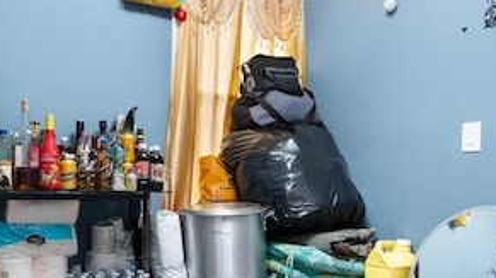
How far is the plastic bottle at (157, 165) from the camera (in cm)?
214.3
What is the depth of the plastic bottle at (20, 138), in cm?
186.8
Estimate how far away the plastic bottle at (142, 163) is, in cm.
209.6
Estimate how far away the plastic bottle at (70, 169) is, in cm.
187.2
